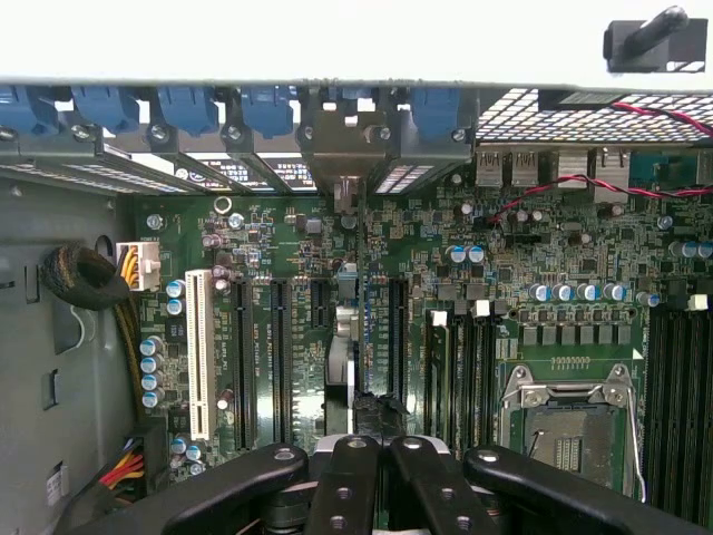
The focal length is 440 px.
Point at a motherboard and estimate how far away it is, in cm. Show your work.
Location: (496, 322)
Edges: (141, 316), (651, 334)
Apparent span = √((651 - 141)² + (334 - 316)²) = 510 px
Physical span ≈ 27.6 cm
Depth = focal length · physical span / apparent span = 440 · 27.6 / 510 = 23.8 cm
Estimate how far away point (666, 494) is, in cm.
24.4
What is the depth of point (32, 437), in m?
0.162
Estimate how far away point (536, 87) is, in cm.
8.0
